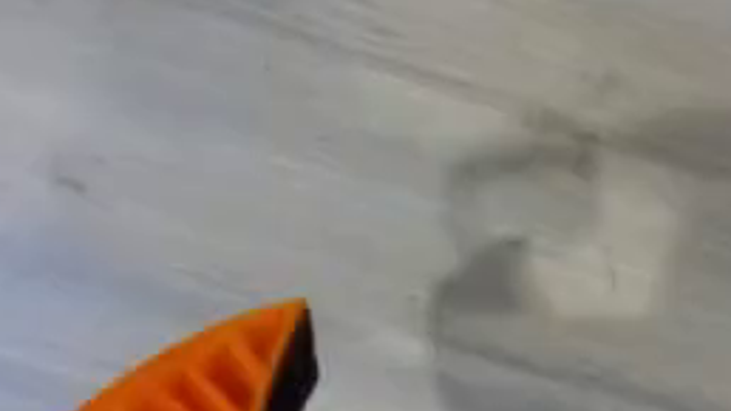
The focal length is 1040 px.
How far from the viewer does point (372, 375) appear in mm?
394

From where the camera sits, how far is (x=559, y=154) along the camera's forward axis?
0.378 meters

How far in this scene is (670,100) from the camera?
37.0 centimetres

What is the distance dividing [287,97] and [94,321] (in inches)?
4.46

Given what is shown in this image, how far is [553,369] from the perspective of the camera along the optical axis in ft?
1.251

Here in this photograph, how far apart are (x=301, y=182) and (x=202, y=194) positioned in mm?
38

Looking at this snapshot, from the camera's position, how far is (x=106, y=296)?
413 millimetres

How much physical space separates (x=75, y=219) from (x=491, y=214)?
0.157 metres

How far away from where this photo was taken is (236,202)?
1.318 feet

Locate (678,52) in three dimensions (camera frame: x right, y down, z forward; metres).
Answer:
(0.113, -0.056, 0.369)

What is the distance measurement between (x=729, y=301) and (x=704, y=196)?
1.58 inches

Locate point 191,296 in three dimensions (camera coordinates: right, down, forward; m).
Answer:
(-0.065, 0.035, 0.406)

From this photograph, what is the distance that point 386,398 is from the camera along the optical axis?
39.4 cm

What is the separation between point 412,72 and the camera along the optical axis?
1.272 ft

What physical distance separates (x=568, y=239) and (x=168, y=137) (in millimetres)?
153

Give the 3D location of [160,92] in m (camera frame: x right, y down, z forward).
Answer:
(-0.074, -0.041, 0.406)

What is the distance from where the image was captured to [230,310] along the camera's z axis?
1.323ft

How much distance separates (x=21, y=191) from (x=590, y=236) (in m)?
0.214
